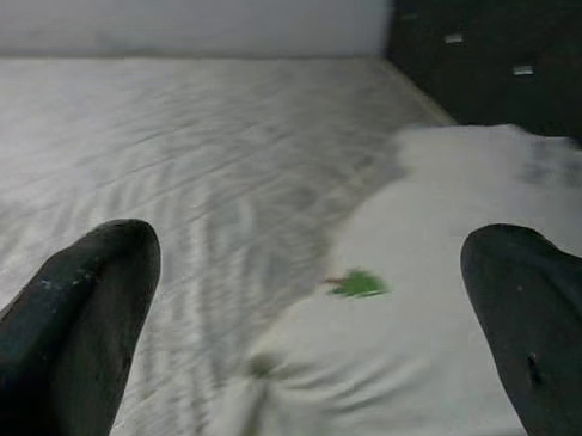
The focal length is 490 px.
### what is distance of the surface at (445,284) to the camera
Roughly 42.2 centimeters.

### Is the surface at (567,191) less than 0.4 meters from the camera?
No.

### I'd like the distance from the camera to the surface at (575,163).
Roughly 64.1 centimeters.

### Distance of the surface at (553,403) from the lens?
Roughly 7.3 centimeters.

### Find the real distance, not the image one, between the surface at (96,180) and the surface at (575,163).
Roughly 72.6 centimeters.

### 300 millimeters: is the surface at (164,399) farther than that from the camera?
Yes.

